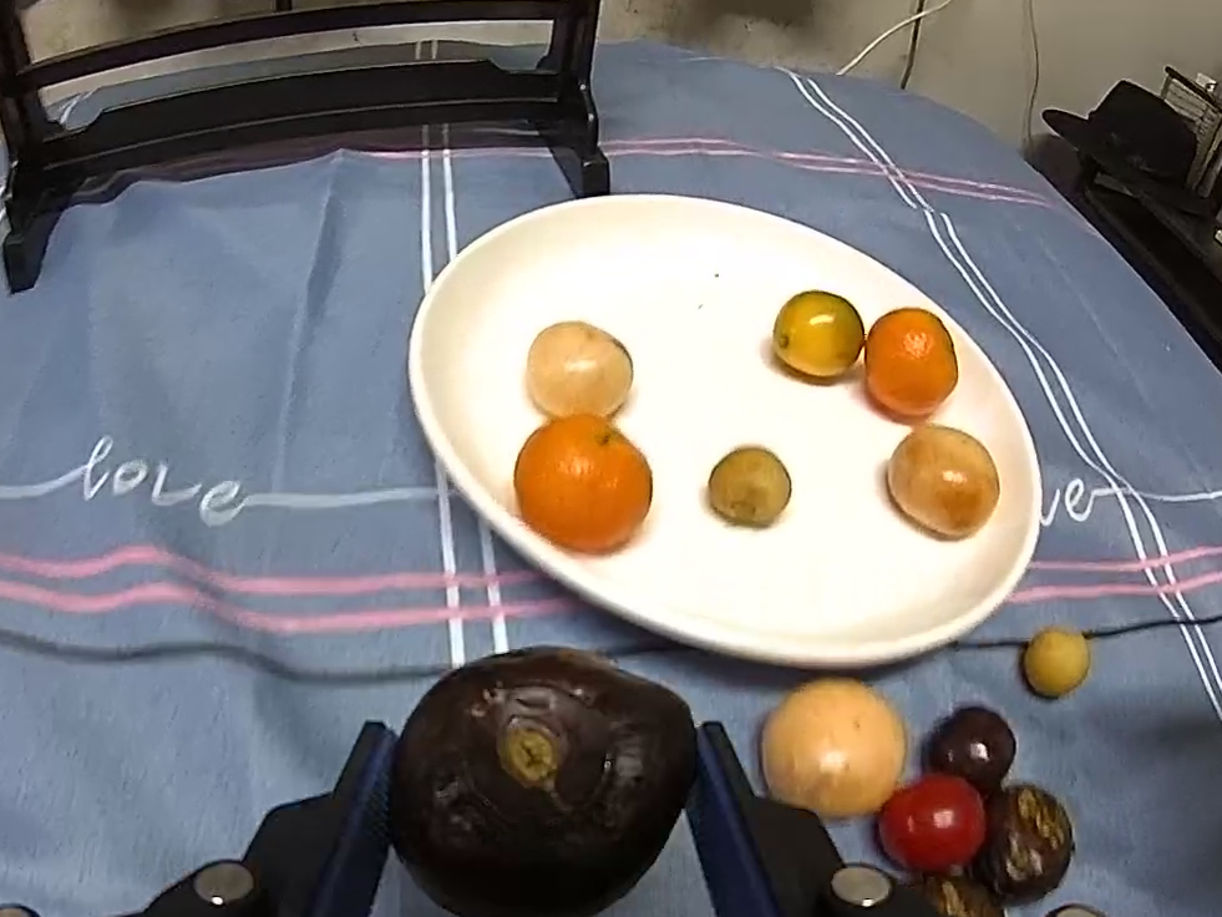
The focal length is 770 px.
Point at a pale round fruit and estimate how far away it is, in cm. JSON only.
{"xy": [577, 368], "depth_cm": 27.4}
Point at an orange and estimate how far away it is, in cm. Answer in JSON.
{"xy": [577, 480], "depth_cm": 23.1}
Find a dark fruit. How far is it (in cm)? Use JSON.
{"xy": [542, 773], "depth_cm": 10.5}
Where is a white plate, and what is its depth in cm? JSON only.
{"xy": [840, 587], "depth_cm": 25.7}
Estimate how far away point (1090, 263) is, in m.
0.419
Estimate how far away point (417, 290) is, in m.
0.346
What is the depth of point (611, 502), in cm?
23.3
